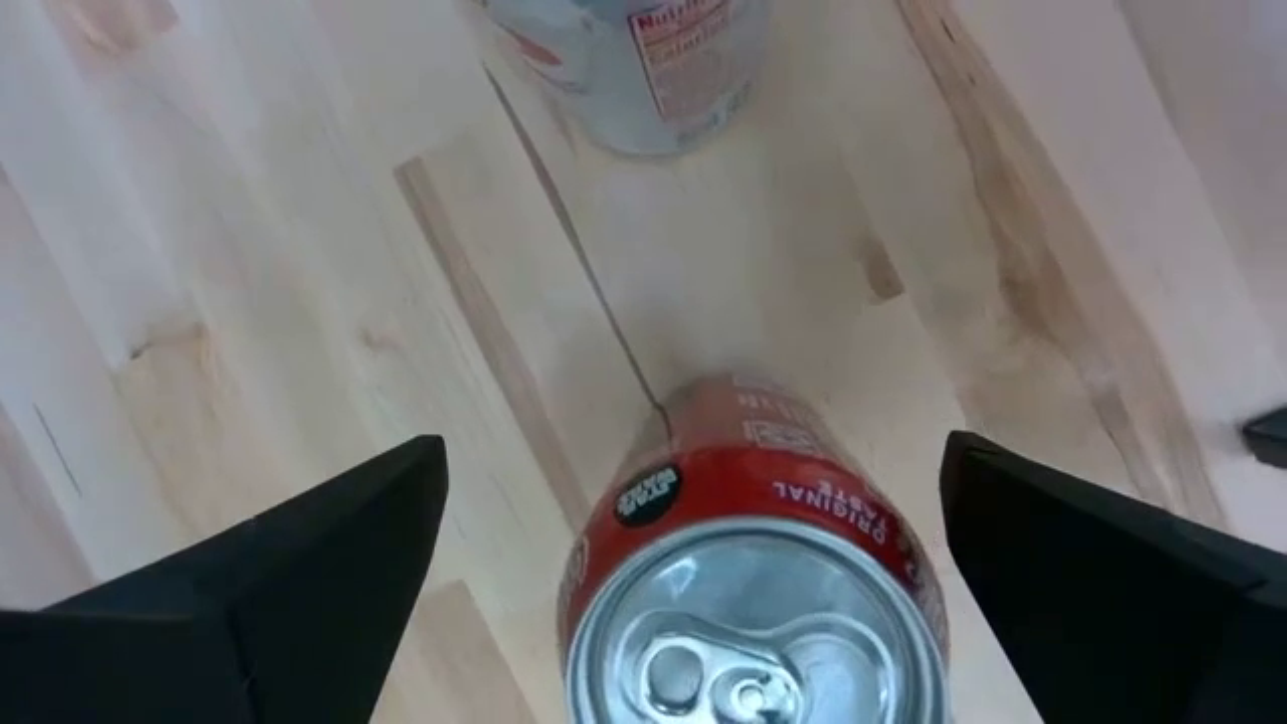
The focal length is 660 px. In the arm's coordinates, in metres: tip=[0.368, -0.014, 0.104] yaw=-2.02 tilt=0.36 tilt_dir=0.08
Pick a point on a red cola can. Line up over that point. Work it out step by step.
Red cola can: pixel (755, 602)
Spot straight below the gripper: (702, 471)
Gap right in the image ≈ 0.008 m
Gap up in the image ≈ -0.015 m
Image right, in the arm's axes = (cos(yaw), sin(yaw)) = (cos(-2.02), sin(-2.02)) = (-0.434, -0.901)
Image up, in the arm's axes = (-sin(yaw), cos(yaw)) = (0.901, -0.434)
Move = gap right × image right + gap up × image up = 0.008 × (-0.434, -0.901) + (-0.015) × (0.901, -0.434) = (-0.017, -0.001) m
New position = tip + move = (0.368, -0.014) + (-0.017, -0.001) = (0.351, -0.015) m
Distance to move = √((-0.017)² + (-0.001)²) = 0.017 m
Lined up before moving (within 0.02 m)? 0.017 < 0.02, so yes
